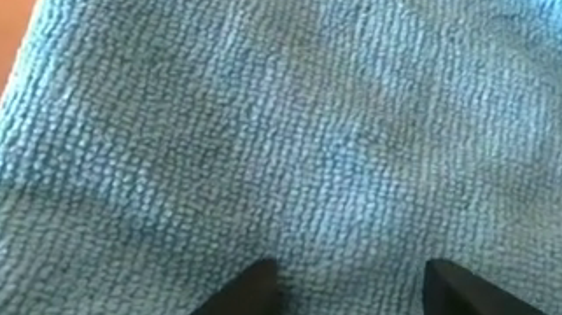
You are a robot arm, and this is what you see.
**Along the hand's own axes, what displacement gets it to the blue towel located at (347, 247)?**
Left: 0.1 inches; up: 0.1 inches; forward: 0.4 inches

